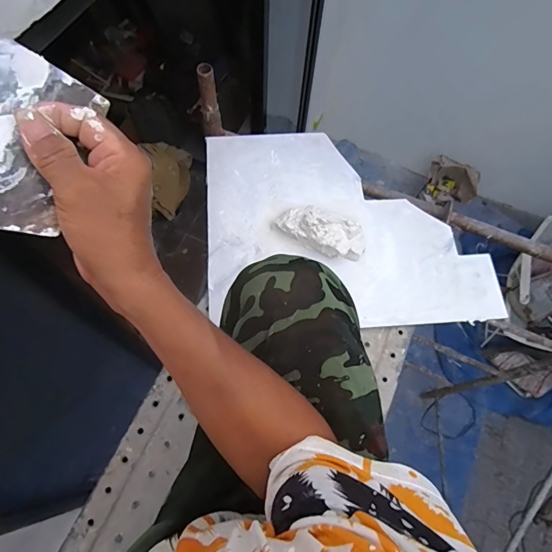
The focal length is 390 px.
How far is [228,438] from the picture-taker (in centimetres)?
31.2

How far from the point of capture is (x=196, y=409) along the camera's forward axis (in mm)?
307

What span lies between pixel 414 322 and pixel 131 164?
0.668 metres

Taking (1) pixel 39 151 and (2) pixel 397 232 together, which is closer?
(1) pixel 39 151

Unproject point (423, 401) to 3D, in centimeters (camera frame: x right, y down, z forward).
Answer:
(101.8, 86.4, 265.5)

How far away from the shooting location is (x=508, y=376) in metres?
1.657

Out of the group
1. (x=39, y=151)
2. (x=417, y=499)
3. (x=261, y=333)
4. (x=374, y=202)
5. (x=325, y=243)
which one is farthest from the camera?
(x=374, y=202)

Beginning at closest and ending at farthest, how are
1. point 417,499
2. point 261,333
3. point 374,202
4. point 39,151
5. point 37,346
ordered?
point 39,151, point 417,499, point 261,333, point 374,202, point 37,346

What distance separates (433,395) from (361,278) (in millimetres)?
2162

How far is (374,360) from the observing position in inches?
29.83

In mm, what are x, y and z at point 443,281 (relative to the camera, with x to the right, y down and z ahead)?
(355, 11, 817)

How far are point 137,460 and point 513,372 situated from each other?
156.9cm

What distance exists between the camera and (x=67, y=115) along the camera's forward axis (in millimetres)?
254

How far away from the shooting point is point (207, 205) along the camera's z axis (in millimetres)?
880

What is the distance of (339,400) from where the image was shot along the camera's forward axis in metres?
0.373

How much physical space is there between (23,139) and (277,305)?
229 millimetres

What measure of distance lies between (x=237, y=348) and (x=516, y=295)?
2731 millimetres

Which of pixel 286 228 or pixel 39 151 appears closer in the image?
pixel 39 151

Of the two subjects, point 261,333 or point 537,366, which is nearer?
point 261,333

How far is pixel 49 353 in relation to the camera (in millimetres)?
1407

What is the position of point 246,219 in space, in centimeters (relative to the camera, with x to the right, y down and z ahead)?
(-6.6, -12.6, 86.4)

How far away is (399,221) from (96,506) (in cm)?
79.6

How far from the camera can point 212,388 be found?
0.990 feet
